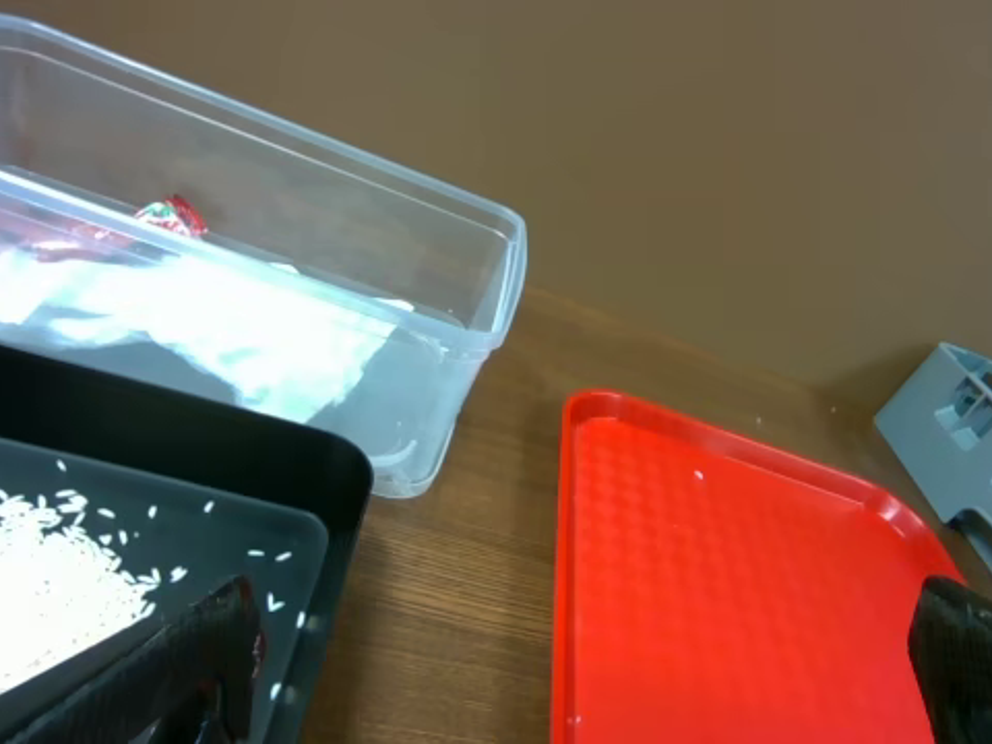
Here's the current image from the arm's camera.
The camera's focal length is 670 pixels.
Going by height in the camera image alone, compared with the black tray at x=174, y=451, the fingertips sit lower.
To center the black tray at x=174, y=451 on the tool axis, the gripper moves 178 millimetres to the left and 83 millimetres down.
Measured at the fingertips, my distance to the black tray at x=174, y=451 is 259 millimetres.
